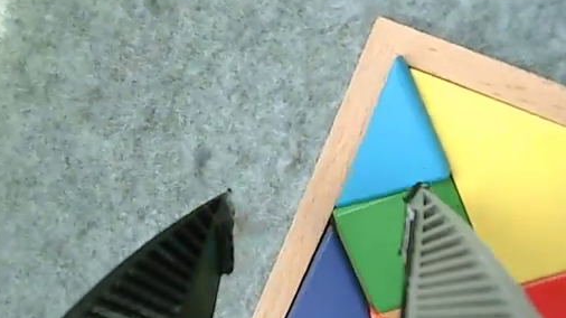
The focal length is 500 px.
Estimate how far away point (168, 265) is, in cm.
10.2
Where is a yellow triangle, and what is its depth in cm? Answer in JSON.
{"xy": [536, 183], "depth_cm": 13.9}
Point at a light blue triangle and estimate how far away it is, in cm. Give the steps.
Position in the image: (399, 155)
Endpoints: (366, 131), (448, 164)
Size in the image = √((448 - 366)² + (164 - 131)²) = 88 px
Real size ≈ 2.4 cm
Distance = focal length · real size / size in the image = 500 · 2.4 / 88 = 13.6 cm
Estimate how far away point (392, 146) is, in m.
0.145
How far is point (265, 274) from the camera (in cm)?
17.3
